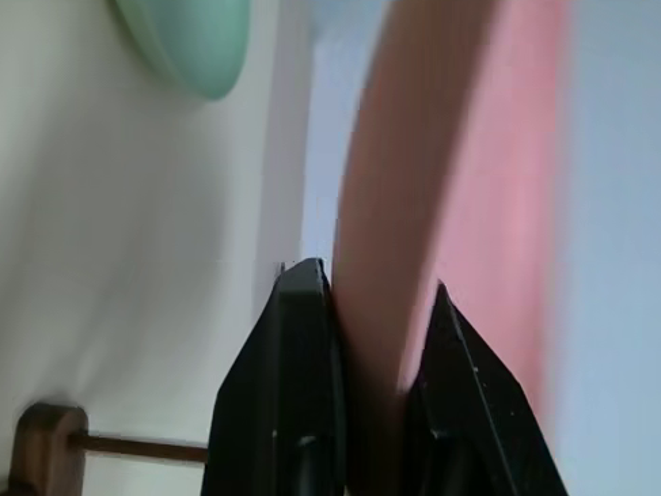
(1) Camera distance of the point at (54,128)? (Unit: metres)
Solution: 0.226 m.
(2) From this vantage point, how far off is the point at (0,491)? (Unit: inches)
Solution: 7.9 in.
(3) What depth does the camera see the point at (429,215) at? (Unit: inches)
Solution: 2.4 in.
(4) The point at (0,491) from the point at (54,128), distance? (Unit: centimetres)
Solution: 15.1 cm.
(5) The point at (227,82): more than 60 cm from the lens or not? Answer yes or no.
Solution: No.
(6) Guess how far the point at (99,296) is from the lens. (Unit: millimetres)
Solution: 259 mm.
